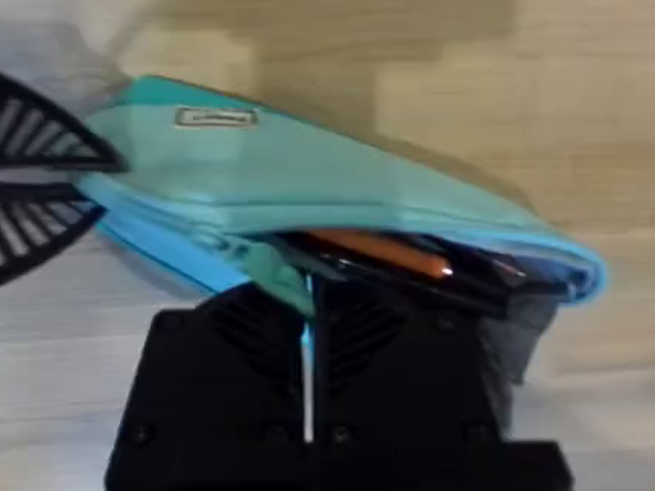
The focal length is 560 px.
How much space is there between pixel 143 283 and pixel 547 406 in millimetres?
249

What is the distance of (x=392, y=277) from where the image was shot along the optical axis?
0.840 ft

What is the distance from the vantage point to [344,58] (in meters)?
0.268

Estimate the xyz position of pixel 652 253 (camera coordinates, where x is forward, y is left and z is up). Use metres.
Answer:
(0.322, -0.183, -0.004)

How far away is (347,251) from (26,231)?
12.5 centimetres

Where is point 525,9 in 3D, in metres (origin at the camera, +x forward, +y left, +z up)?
(0.273, -0.096, 0.115)

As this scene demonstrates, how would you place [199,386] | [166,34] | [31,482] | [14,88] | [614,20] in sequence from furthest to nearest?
1. [31,482]
2. [614,20]
3. [166,34]
4. [14,88]
5. [199,386]

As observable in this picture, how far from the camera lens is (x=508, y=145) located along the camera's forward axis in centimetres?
29.2

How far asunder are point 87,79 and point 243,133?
9.1 cm

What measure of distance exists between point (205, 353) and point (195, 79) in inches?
6.10

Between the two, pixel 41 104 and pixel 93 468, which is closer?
pixel 41 104

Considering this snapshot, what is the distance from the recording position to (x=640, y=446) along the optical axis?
364mm

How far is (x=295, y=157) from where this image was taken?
8.25 inches

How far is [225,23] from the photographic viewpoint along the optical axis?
10.07 inches

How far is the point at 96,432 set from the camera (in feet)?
1.004

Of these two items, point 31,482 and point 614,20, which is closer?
point 614,20

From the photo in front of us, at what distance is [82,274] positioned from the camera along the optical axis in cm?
27.9

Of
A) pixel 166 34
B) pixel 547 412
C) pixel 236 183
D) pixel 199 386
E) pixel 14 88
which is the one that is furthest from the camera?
pixel 547 412

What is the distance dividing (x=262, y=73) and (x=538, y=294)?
0.166 metres

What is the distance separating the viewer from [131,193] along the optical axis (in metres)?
0.187

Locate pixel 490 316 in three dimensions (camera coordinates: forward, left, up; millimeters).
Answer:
(269, -77, -34)

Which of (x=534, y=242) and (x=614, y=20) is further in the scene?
(x=614, y=20)

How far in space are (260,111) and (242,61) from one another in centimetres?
4.2
